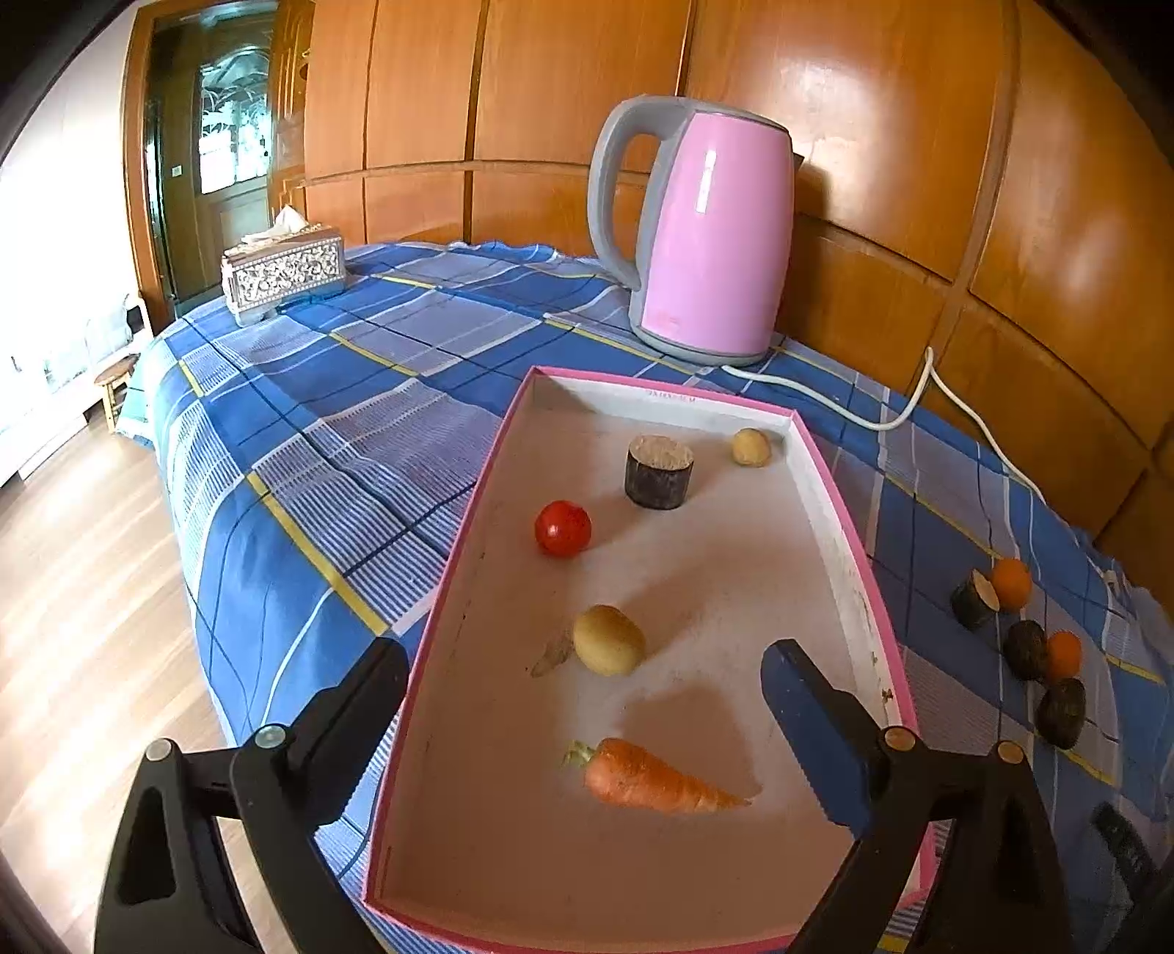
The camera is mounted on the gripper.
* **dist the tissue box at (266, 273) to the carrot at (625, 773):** 607 mm
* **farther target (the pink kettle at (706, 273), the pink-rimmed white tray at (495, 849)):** The pink kettle
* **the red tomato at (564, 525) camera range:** 195 mm
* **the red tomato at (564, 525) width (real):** 25 mm
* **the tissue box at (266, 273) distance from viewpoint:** 392 mm
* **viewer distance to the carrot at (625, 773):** 121 mm
